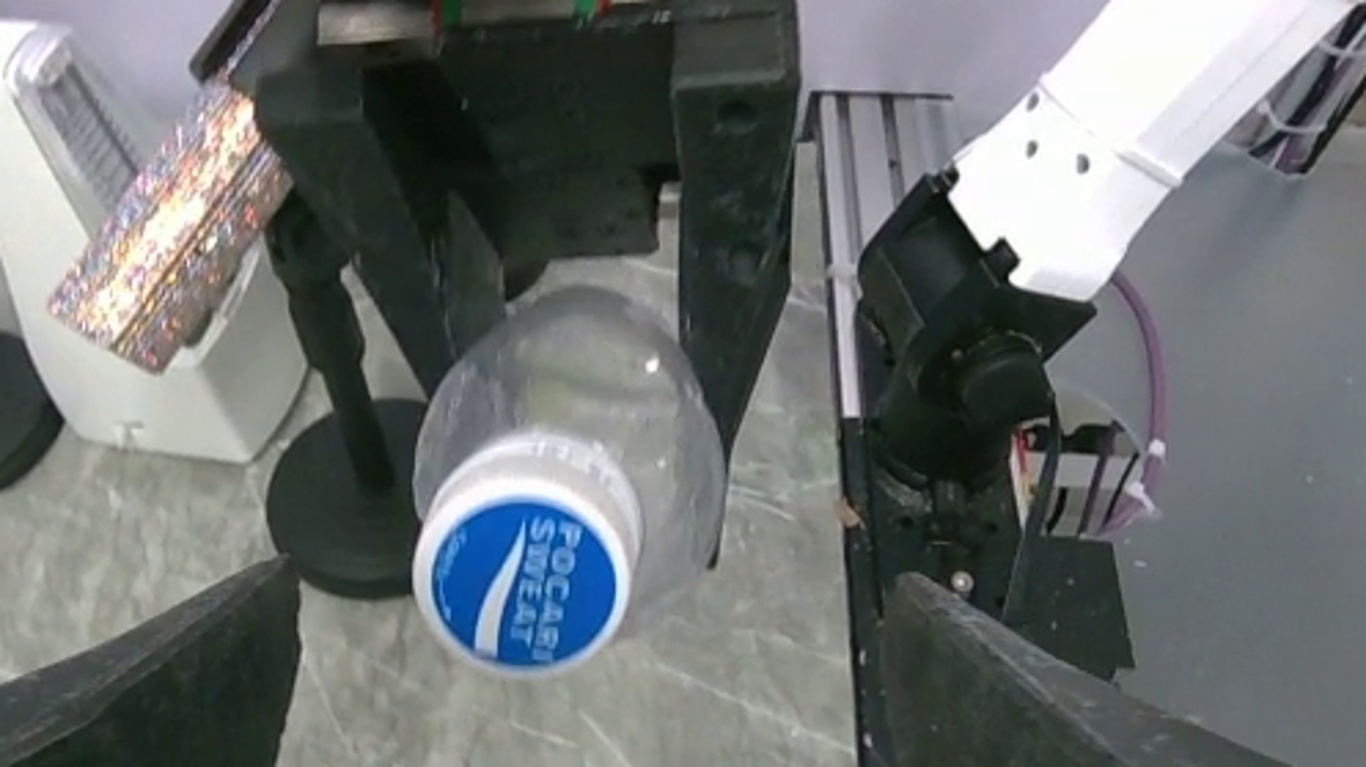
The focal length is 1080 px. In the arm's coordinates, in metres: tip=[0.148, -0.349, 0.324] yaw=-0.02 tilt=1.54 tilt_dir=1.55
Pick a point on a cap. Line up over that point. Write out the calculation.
Cap: pixel (534, 575)
Spot straight below the gripper: (591, 596)
Offset right in the picture ≈ -0.007 m
Offset up in the picture ≈ -0.002 m
Picture right, in the arm's axes = (cos(yaw), sin(yaw)) = (cos(-0.02), sin(-0.02)) = (1.000, -0.020)
Picture up, in the arm's axes = (-sin(yaw), cos(yaw)) = (0.020, 1.000)
Move = offset right × picture right + offset up × picture up = -0.007 × (1.000, -0.020) + (-0.002) × (0.020, 1.000) = (-0.007, -0.002) m
Target = tip + move = (0.148, -0.349) + (-0.007, -0.002) = (0.141, -0.351) m
Length of the move = √((-0.007)² + (-0.002)²) = 0.007 m
Lined up to begin with (within 0.02 m)? 0.007 < 0.02, so yes
